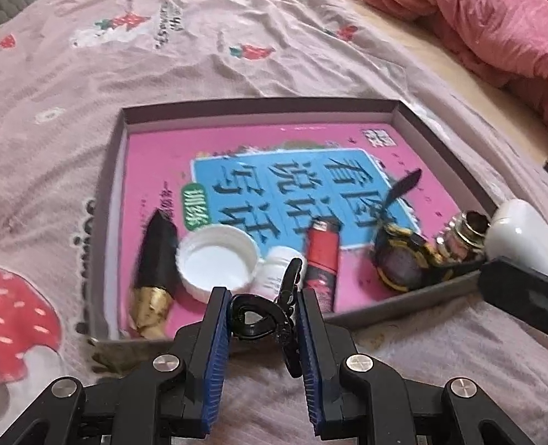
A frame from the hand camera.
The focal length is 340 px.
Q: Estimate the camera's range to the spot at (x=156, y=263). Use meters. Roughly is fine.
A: 0.19 meters
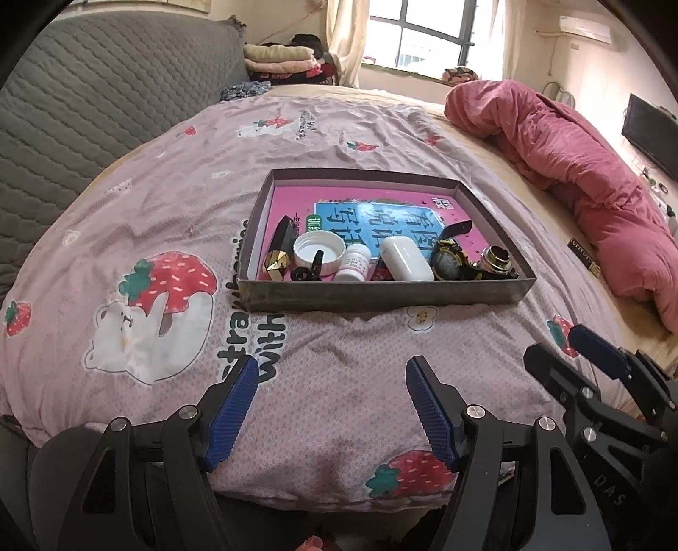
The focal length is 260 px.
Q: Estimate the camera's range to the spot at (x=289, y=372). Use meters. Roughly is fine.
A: 0.19 meters
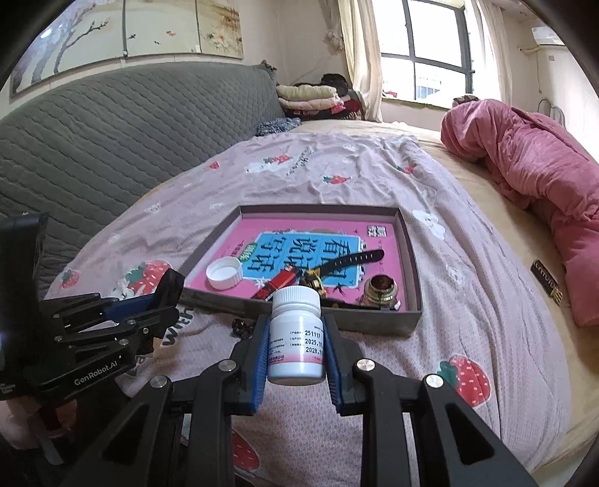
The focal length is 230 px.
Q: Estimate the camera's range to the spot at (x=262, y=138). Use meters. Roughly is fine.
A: 1.03 meters
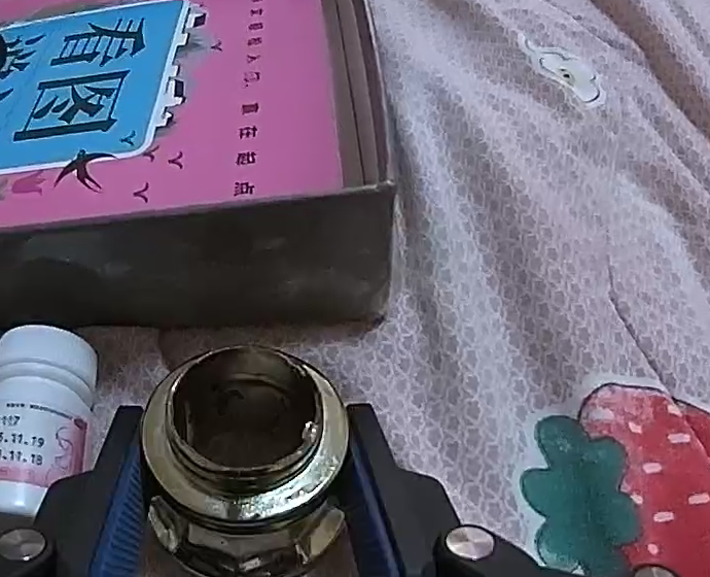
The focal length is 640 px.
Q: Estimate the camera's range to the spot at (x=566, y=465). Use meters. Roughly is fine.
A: 0.13 meters
